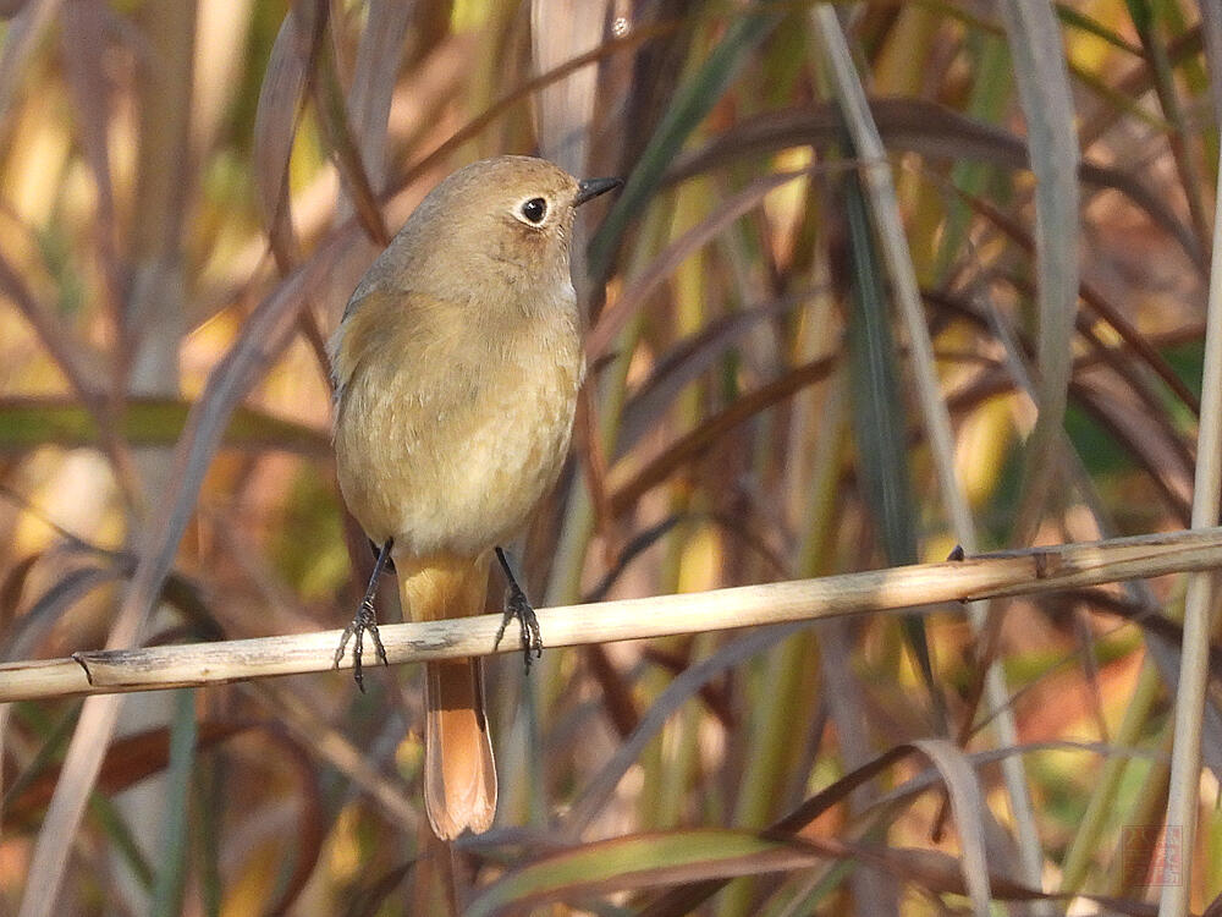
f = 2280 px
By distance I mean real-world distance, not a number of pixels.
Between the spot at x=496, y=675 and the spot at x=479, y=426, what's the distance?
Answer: Going straight from the spot at x=496, y=675 to the spot at x=479, y=426 covers 5 cm.
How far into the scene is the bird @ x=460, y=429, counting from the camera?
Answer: From the lens, the bird @ x=460, y=429 is about 44 cm away.
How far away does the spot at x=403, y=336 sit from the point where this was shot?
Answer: The distance from the camera to the spot at x=403, y=336 is 45 cm.
